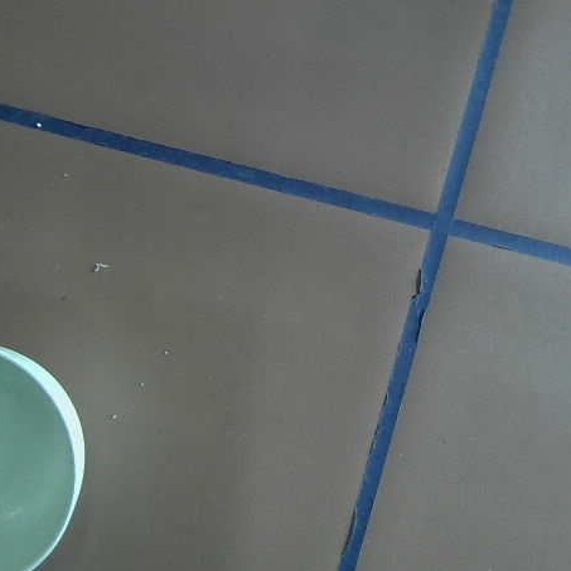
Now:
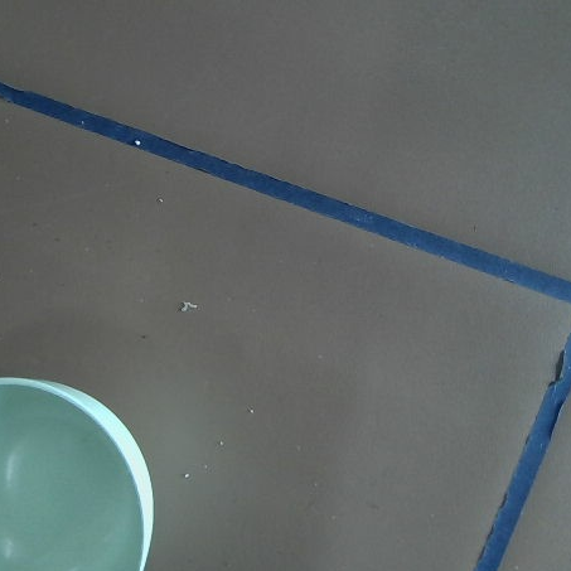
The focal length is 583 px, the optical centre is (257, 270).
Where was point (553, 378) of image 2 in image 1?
[415, 292]
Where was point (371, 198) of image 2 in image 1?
[249, 155]
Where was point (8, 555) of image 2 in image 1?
out of view
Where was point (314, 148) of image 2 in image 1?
[196, 116]
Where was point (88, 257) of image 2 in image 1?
[4, 233]
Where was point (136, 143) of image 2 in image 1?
[38, 125]
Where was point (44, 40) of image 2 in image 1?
out of view
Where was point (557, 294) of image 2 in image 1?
[411, 221]
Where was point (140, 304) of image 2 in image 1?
[56, 270]
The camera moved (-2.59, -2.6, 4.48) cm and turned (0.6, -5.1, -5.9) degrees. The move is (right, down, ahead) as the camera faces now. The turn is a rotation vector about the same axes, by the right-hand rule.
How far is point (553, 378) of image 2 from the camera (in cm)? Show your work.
In image 1: (415, 292)
Lens distortion: small
Corrected for the turn = (415, 292) rotated by (-0.6, 5.1, 5.9) degrees = (469, 318)
Disparity in x = 469 - 553 = -84 px
Pixels from centre = 469 - 257 = 212 px
Depth = (focal length * move right - pixels from centre * move ahead) / disparity = (583 * (-2.59) - 212 * 4.48) / (-84) = (-1509.97 - 949.76) / (-84) = -2459.73 / (-84) = 29.3 cm
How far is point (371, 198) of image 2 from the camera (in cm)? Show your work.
In image 1: (249, 155)
Lens distortion: small
Corrected for the turn = (249, 155) rotated by (-0.6, 5.1, 5.9) degrees = (312, 163)
Disparity in x = 312 - 371 = -59 px
Pixels from centre = 312 - 257 = 55 px
Depth = (focal length * move right - pixels from centre * move ahead) / disparity = (583 * (-2.59) - 55 * 4.48) / (-59) = (-1509.97 - 246.4) / (-59) = -1756.37 / (-59) = 29.8 cm
